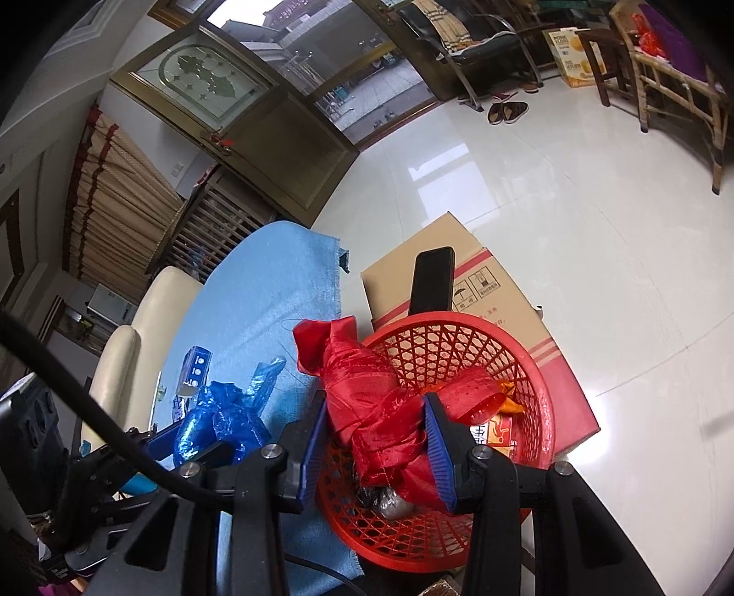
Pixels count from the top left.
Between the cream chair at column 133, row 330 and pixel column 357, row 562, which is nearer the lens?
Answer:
Pixel column 357, row 562
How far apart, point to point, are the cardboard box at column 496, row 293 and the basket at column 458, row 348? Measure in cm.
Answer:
~14.9 centimeters
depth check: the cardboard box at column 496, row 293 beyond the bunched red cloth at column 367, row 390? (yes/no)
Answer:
Yes
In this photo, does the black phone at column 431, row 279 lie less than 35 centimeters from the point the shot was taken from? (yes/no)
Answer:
No
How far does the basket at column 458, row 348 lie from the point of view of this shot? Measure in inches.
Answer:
~11.2 inches
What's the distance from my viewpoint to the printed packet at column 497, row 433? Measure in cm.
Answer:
~25.2 centimeters
